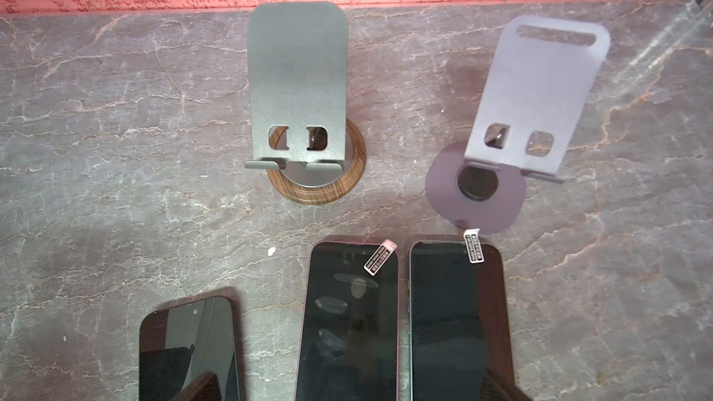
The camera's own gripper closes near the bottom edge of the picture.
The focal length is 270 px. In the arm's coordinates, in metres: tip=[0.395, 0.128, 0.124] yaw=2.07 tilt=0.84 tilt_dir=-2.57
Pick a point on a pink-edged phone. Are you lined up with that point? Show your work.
Pink-edged phone: pixel (346, 358)
Going straight down, the gripper lands at: (353, 367)
Offset right in the picture ≈ -0.005 m
Offset up in the picture ≈ 0.006 m
Picture right, in the arm's axes = (cos(yaw), sin(yaw)) = (cos(2.07), sin(2.07)) = (-0.479, 0.878)
Picture up, in the arm's axes = (-sin(yaw), cos(yaw)) = (-0.878, -0.479)
Move = offset right · picture right + offset up · picture up = -0.005 · (-0.479, 0.878) + 0.006 · (-0.878, -0.479) = (-0.003, -0.007) m
Target = tip + move = (0.395, 0.128) + (-0.003, -0.007) = (0.392, 0.121) m
Distance to move = √((-0.003)² + (-0.007)²) = 0.008 m
Lined up (within 0.02 m)? 0.008 < 0.02, so yes
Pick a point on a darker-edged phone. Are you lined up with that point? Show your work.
Darker-edged phone: pixel (452, 354)
Going straight down, the gripper lands at: (353, 367)
Offset right in the picture ≈ 0.070 m
Offset up in the picture ≈ 0.007 m
Picture right, in the arm's axes = (cos(yaw), sin(yaw)) = (cos(2.07), sin(2.07)) = (-0.479, 0.878)
Picture up, in the arm's axes = (-sin(yaw), cos(yaw)) = (-0.878, -0.479)
Move = offset right · picture right + offset up · picture up = 0.070 · (-0.479, 0.878) + 0.007 · (-0.878, -0.479) = (-0.040, 0.058) m
Target = tip + move = (0.395, 0.128) + (-0.040, 0.058) = (0.355, 0.186) m
Distance to move = √((-0.040)² + 0.058²) = 0.070 m
Lined up (within 0.02 m)? 0.070 ≥ 0.02, so no
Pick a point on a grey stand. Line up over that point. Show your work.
Grey stand: pixel (297, 75)
Going straight down, the gripper lands at: (353, 367)
Offset right in the picture ≈ -0.032 m
Offset up in the picture ≈ 0.171 m
Picture right, in the arm's axes = (cos(yaw), sin(yaw)) = (cos(2.07), sin(2.07)) = (-0.479, 0.878)
Picture up, in the arm's axes = (-sin(yaw), cos(yaw)) = (-0.878, -0.479)
Move = offset right · picture right + offset up · picture up = -0.032 · (-0.479, 0.878) + 0.171 · (-0.878, -0.479) = (-0.135, -0.110) m
Target = tip + move = (0.395, 0.128) + (-0.135, -0.110) = (0.260, 0.018) m
Distance to move = √((-0.135)² + (-0.110)²) = 0.174 m
Lined up already (within 0.02 m)? 0.174 ≥ 0.02, so no
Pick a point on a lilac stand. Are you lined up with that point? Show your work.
Lilac stand: pixel (535, 91)
Going straight down, the gripper lands at: (353, 367)
Offset right in the picture ≈ 0.117 m
Offset up in the picture ≈ 0.148 m
Picture right, in the arm's axes = (cos(yaw), sin(yaw)) = (cos(2.07), sin(2.07)) = (-0.479, 0.878)
Picture up, in the arm's axes = (-sin(yaw), cos(yaw)) = (-0.878, -0.479)
Move = offset right · picture right + offset up · picture up = 0.117 · (-0.479, 0.878) + 0.148 · (-0.878, -0.479) = (-0.186, 0.032) m
Target = tip + move = (0.395, 0.128) + (-0.186, 0.032) = (0.209, 0.160) m
Distance to move = √((-0.186)² + 0.032²) = 0.189 m
Lined up (within 0.02 m)? 0.189 ≥ 0.02, so no
